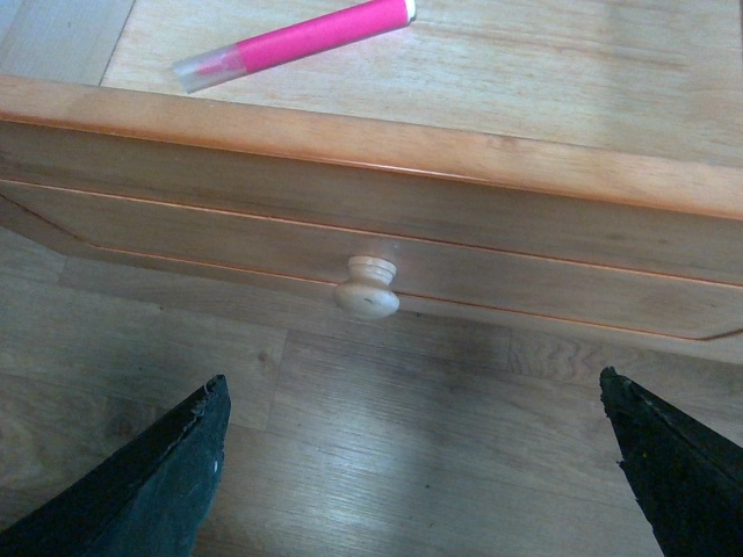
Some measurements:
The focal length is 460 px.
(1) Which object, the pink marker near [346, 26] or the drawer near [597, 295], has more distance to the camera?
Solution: The pink marker is farther.
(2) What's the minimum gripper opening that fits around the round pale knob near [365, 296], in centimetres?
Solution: 1.9 cm
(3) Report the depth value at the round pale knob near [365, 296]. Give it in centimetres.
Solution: Roughly 16.3 cm from the viewpoint.
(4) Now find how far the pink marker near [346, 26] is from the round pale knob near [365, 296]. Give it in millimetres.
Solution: Somewhere around 162 mm.
